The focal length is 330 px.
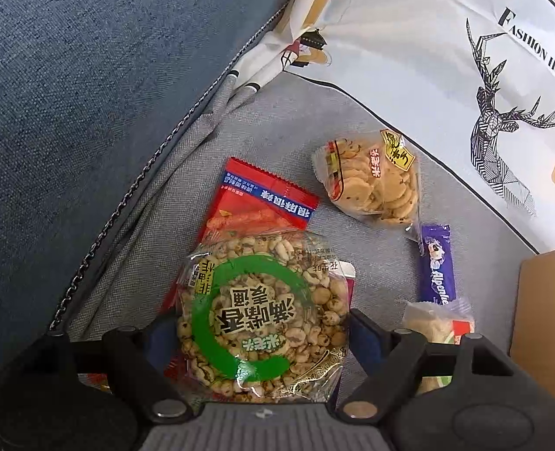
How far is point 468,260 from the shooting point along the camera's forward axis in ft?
0.817

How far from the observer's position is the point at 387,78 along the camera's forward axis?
305mm

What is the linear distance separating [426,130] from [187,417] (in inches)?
12.55

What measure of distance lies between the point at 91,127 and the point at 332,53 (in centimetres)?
28.0

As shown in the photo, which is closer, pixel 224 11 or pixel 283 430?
pixel 283 430

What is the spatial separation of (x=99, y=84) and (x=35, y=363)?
0.092 meters

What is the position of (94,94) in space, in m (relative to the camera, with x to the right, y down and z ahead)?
(-0.062, -0.045, 0.092)

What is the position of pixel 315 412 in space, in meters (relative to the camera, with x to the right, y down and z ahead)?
(0.008, 0.039, 0.059)

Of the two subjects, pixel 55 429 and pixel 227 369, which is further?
pixel 227 369

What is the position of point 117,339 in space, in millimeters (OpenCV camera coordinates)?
(-48, 34, 85)

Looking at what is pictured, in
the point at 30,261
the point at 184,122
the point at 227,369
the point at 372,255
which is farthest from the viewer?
the point at 372,255

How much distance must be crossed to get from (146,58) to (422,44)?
0.311 meters

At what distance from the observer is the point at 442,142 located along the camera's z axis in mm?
294

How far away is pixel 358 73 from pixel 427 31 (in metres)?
0.105

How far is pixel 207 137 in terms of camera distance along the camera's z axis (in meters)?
0.220

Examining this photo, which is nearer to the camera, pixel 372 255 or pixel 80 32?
pixel 80 32

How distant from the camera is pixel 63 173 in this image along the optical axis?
92 millimetres

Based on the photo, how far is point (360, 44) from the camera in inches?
12.20

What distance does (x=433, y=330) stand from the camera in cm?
15.0

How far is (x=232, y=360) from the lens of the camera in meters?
0.123

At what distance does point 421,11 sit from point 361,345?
1.154ft

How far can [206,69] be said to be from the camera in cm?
17.7

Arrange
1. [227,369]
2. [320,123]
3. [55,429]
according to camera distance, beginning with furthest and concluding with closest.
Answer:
[320,123] > [227,369] > [55,429]
